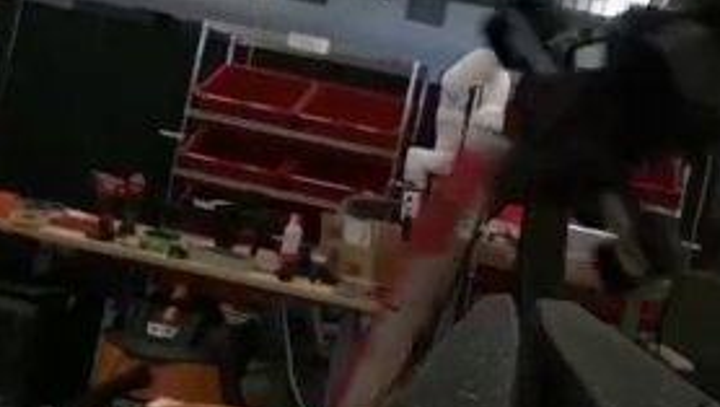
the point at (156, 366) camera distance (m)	2.94
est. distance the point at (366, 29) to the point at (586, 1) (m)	1.33
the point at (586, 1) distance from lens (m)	4.48
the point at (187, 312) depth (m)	3.15
